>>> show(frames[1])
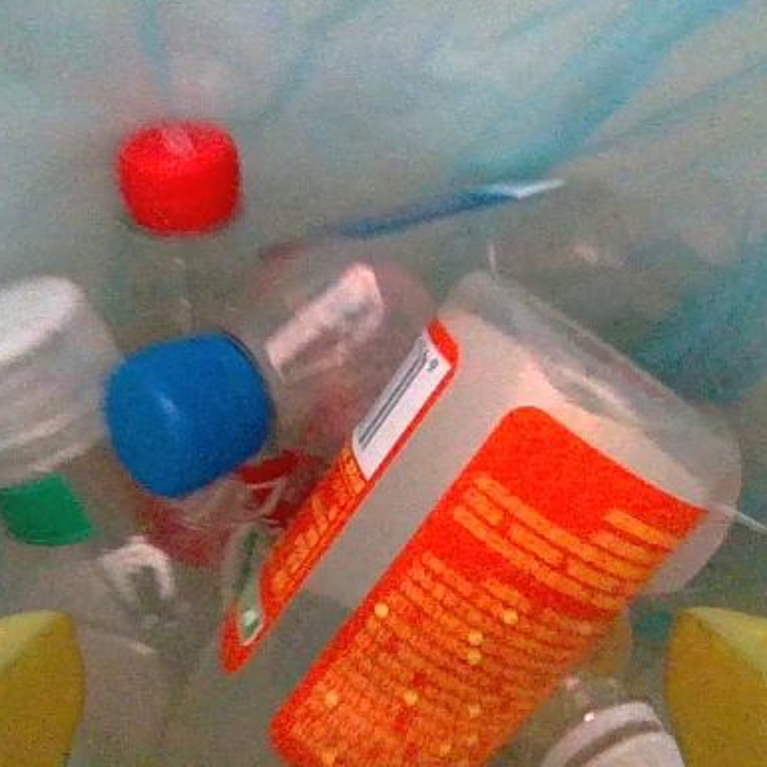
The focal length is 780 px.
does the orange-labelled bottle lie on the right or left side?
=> right
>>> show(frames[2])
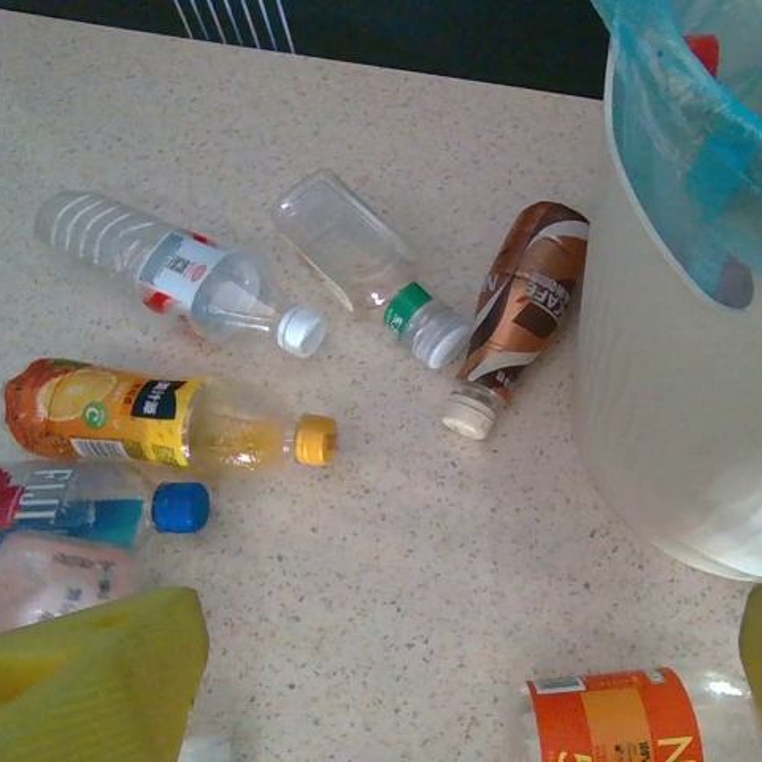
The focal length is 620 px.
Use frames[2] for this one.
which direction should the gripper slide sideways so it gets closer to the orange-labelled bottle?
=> right
